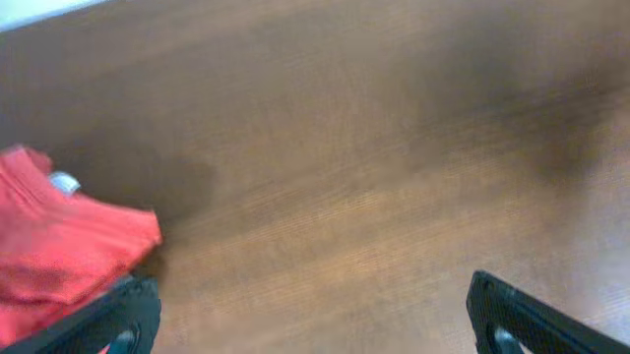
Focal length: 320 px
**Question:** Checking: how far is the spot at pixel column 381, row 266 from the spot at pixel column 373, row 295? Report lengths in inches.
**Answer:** 1.0

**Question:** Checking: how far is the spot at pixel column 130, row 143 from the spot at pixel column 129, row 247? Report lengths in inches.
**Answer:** 6.4

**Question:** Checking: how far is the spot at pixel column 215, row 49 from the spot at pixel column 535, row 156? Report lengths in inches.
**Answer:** 15.5

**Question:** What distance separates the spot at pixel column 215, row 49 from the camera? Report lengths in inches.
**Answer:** 16.4

